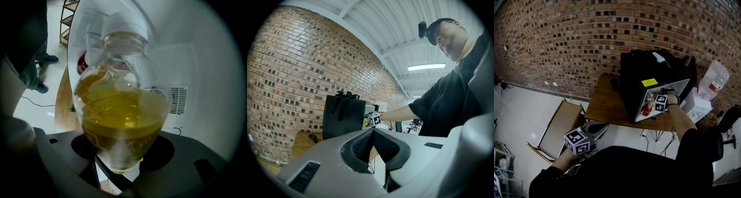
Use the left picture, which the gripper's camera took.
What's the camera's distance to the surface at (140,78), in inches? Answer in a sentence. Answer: The surface at (140,78) is at a depth of 8.5in.
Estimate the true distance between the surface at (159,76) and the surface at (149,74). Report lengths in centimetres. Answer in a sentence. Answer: The straight-line distance between the surface at (159,76) and the surface at (149,74) is 3.5cm.
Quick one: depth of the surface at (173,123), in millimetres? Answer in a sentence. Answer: From the viewpoint of this photo, the surface at (173,123) is 167mm away.
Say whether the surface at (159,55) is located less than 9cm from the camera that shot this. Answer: no
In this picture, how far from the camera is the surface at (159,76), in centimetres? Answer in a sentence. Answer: The surface at (159,76) is at a depth of 16.9cm.
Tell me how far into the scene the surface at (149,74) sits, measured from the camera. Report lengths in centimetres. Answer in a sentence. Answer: In camera coordinates, the surface at (149,74) has a depth of 18.8cm.
